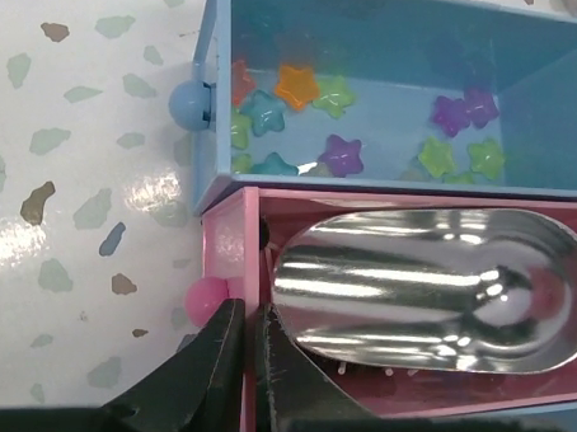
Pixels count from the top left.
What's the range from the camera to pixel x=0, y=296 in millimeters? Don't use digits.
One hundred ninety-seven millimetres.

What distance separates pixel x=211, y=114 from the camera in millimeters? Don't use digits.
One hundred eighty millimetres.

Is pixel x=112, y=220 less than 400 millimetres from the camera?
Yes.

